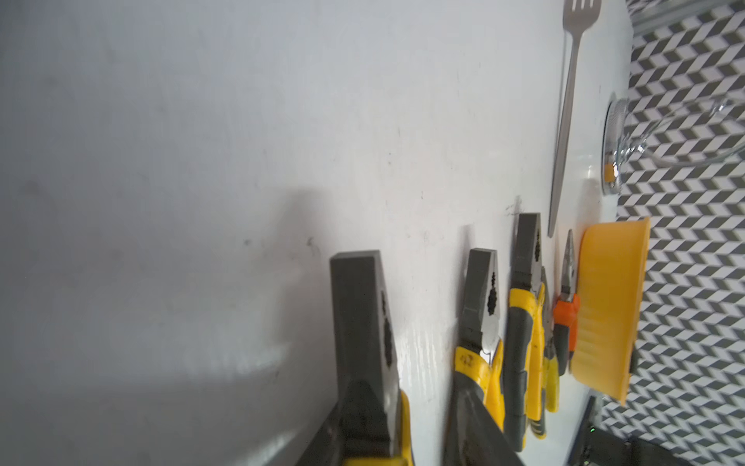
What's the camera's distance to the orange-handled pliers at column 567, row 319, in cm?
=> 28.5 cm
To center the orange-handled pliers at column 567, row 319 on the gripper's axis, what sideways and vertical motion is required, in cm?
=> 18.7 cm to the right, 10.3 cm down
